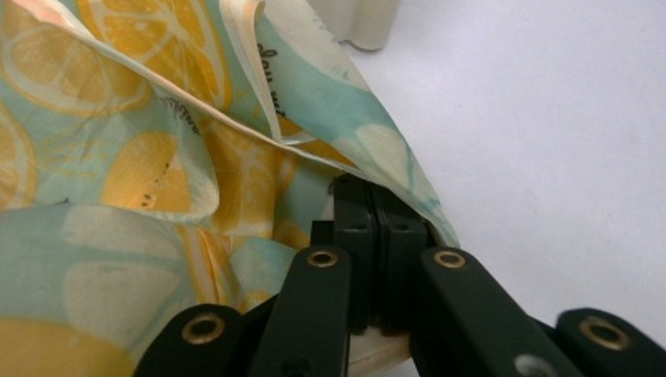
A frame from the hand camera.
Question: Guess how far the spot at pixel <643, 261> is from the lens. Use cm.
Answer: 11.6

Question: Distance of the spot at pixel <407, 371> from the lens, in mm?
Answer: 82

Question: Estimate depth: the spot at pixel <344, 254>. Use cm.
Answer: 7.1

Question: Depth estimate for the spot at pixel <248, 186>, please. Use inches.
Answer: 3.7

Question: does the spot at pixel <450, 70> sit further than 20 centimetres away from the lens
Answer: No

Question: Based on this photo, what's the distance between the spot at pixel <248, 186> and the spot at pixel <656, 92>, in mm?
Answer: 163

